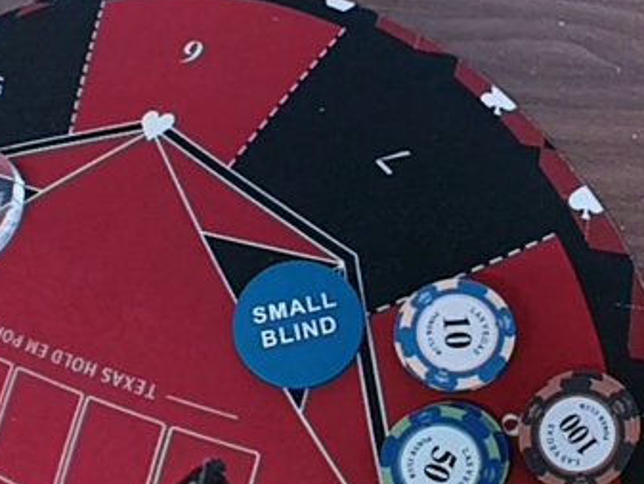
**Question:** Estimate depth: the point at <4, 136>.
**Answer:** 30.1 cm

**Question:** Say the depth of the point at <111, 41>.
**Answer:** 31.7 cm

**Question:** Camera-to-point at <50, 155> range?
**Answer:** 29.1 cm

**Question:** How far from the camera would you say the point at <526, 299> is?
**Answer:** 23.0 cm

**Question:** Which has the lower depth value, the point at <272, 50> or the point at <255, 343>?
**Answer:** The point at <255, 343>

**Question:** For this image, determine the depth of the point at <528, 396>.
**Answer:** 21.5 cm

